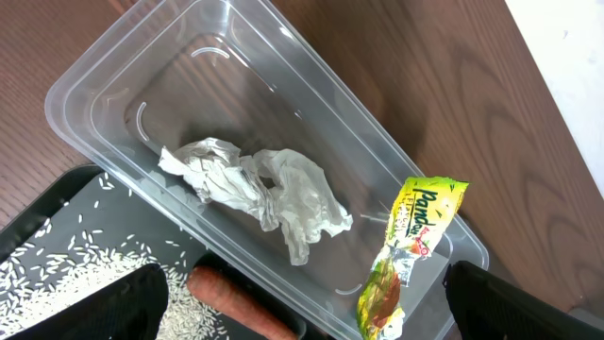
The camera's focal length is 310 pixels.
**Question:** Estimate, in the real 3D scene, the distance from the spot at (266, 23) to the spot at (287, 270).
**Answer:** 22.2 cm.

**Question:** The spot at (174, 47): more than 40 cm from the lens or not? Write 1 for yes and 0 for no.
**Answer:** 0

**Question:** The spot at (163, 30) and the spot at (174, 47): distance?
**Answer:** 1.6 cm.

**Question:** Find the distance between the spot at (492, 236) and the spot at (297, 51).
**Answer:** 36.3 cm.

